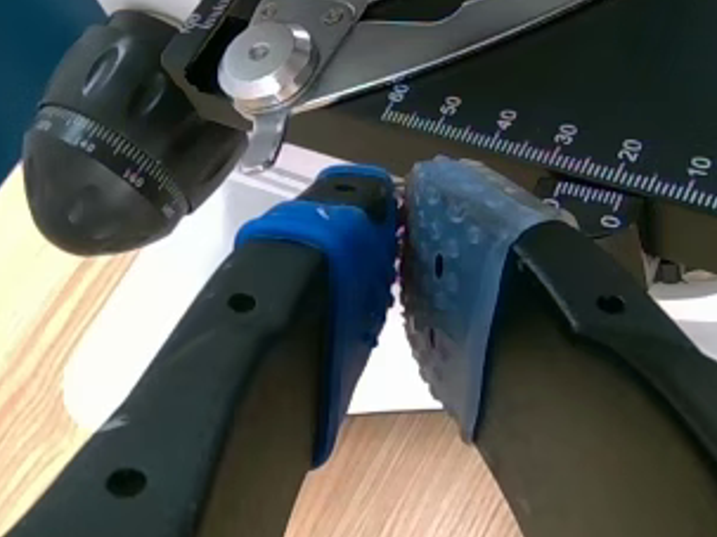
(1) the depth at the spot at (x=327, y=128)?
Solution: 16.0 cm.
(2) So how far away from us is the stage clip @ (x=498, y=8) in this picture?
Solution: 15.4 cm.
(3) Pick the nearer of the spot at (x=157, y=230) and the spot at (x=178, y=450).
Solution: The spot at (x=178, y=450).
